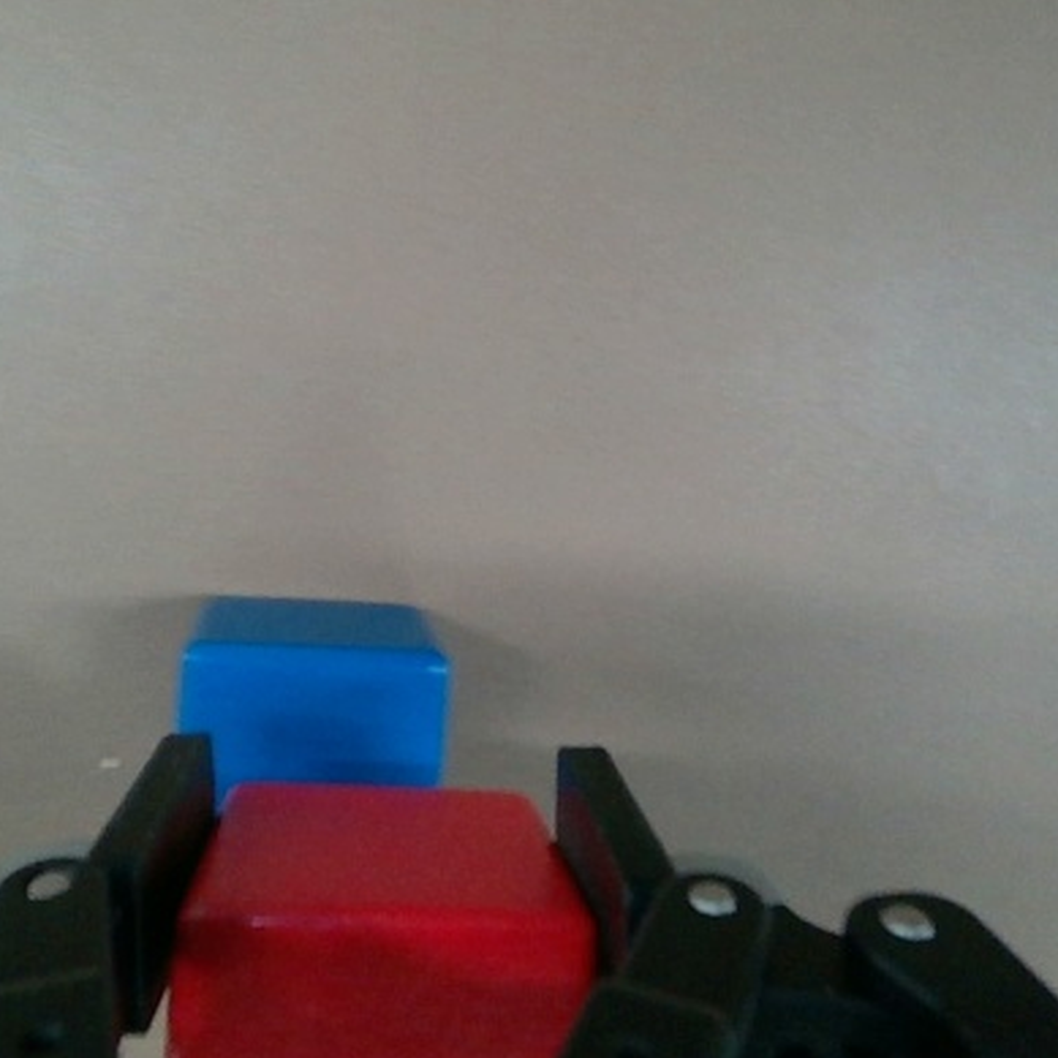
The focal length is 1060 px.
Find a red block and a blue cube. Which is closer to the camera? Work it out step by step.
Red block: pixel (382, 936), depth ≈ 12.9 cm
Blue cube: pixel (316, 697), depth ≈ 19.8 cm
Depths: 12.9 < 19.8
Closer: red block
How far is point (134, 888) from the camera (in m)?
0.119
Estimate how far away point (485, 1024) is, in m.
0.131
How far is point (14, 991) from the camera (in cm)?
9.5
